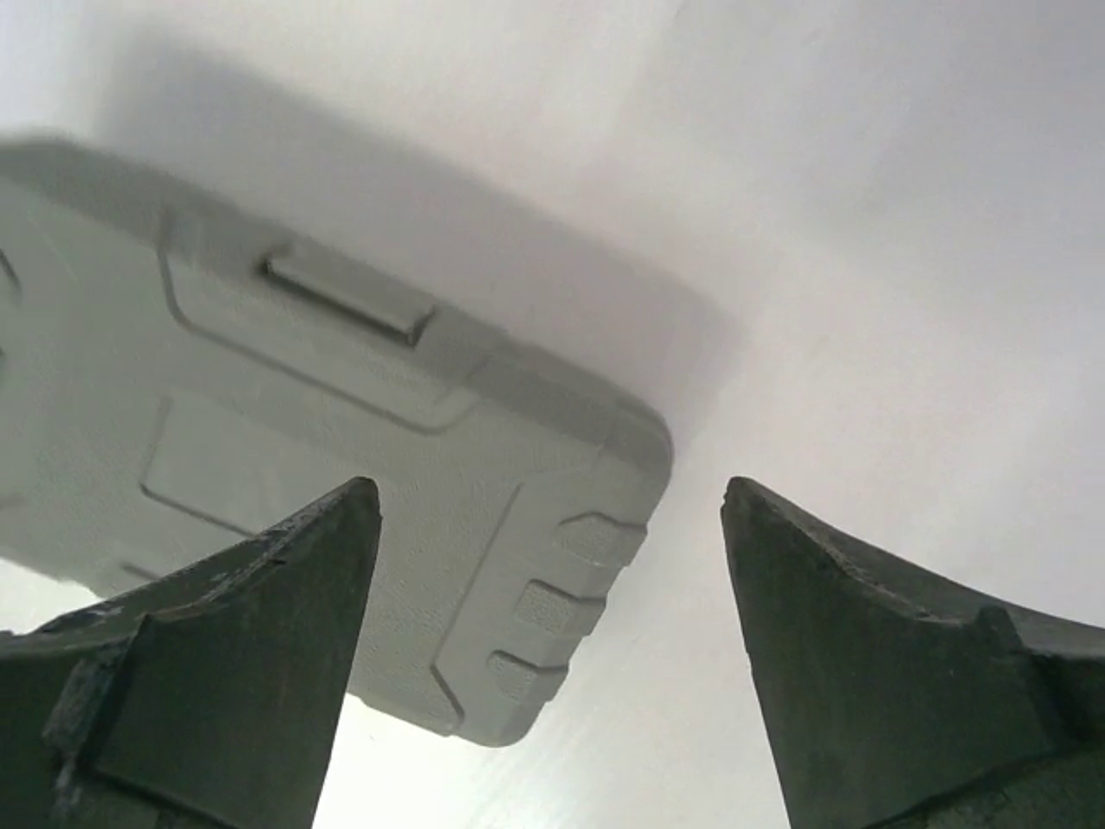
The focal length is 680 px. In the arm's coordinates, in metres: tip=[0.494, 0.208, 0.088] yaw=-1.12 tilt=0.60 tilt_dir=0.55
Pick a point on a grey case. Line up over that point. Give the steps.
Grey case: pixel (204, 367)
Where the gripper would land: (557, 438)
Error right in the picture ≈ -0.093 m
Error up in the picture ≈ 0.019 m
Picture right, in the arm's axes = (cos(yaw), sin(yaw)) = (cos(-1.12), sin(-1.12)) = (0.436, -0.900)
Picture up, in the arm's axes = (-sin(yaw), cos(yaw)) = (0.900, 0.436)
Move = error right * picture right + error up * picture up = -0.093 * (0.436, -0.900) + 0.019 * (0.900, 0.436) = (-0.023, 0.092) m
Goal = tip + move = (0.494, 0.208) + (-0.023, 0.092) = (0.471, 0.300) m
Length of the move = sqrt((-0.023)^2 + 0.092^2) = 0.095 m
Lined up before moving (within 0.02 m)? 0.095 >= 0.02, so no
